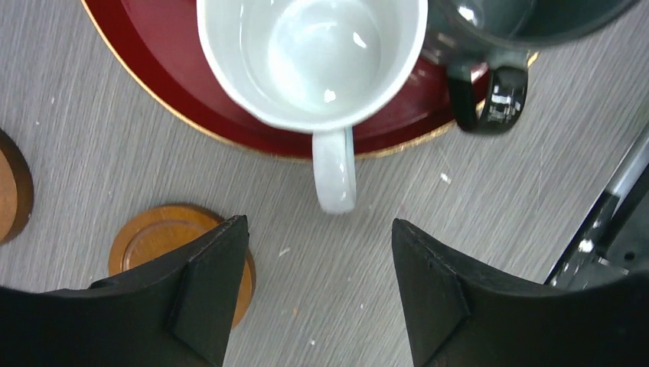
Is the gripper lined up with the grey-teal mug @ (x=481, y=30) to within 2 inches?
nope
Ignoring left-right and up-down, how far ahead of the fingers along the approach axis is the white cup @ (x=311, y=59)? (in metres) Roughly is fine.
0.06 metres
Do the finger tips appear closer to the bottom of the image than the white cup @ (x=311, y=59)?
yep
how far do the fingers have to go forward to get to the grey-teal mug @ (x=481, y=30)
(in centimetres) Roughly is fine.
4 centimetres
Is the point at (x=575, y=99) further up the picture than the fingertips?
yep
